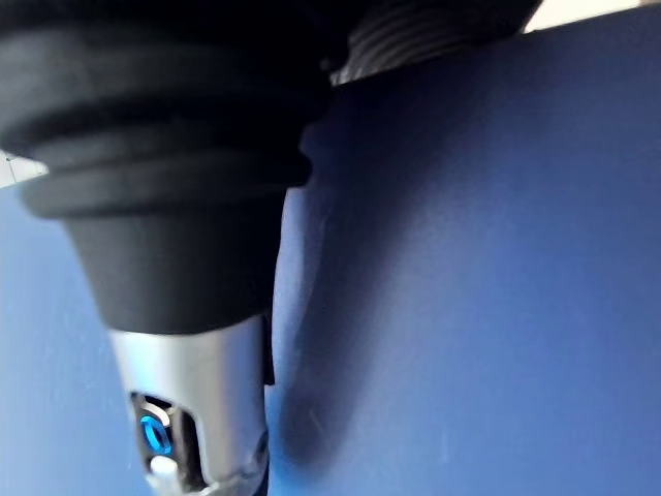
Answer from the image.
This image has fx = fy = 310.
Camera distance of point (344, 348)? 12.6 cm
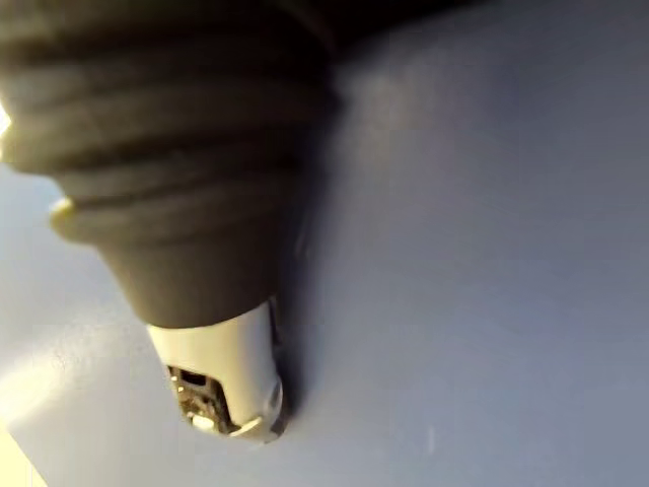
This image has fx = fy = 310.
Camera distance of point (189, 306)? 7.8 cm
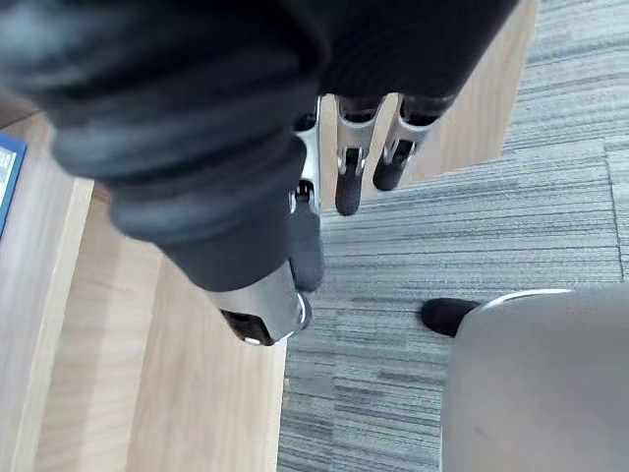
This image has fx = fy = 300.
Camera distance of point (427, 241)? 59.8 cm
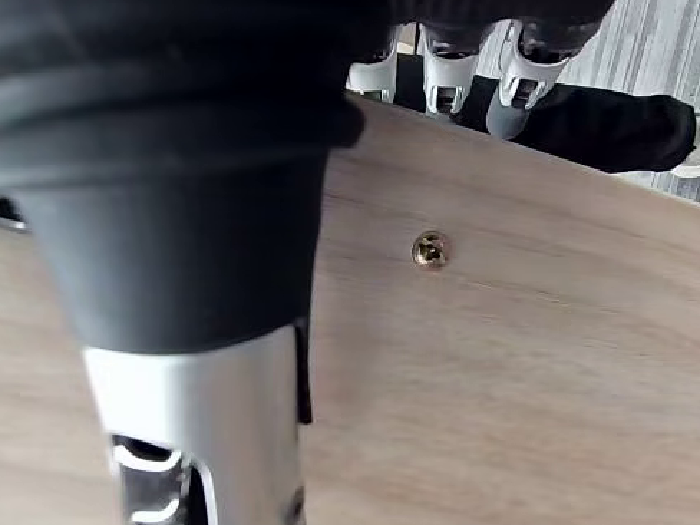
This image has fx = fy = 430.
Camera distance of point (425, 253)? 12.8 cm
